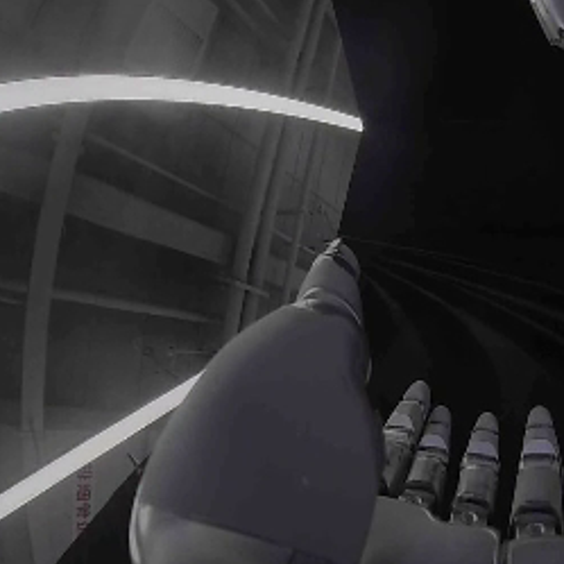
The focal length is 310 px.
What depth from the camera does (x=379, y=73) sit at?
1449 millimetres

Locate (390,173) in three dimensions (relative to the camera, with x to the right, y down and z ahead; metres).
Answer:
(0.596, -0.502, 1.606)

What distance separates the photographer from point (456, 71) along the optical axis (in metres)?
1.122

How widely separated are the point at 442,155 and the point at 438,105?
0.688 ft

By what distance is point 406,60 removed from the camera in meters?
1.273

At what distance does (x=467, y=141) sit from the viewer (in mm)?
1278

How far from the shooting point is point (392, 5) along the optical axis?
1119 mm

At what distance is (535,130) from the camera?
99.0cm

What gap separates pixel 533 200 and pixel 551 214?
0.095 m

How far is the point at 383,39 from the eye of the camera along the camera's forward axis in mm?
1279

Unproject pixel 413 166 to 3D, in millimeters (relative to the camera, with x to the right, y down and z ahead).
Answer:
(690, -514, 1503)

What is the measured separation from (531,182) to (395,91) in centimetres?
80.0

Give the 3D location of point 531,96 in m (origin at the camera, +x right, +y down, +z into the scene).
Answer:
(1.008, -0.666, 0.917)

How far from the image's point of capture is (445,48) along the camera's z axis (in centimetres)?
108.9

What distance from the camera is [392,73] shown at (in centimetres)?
138.5
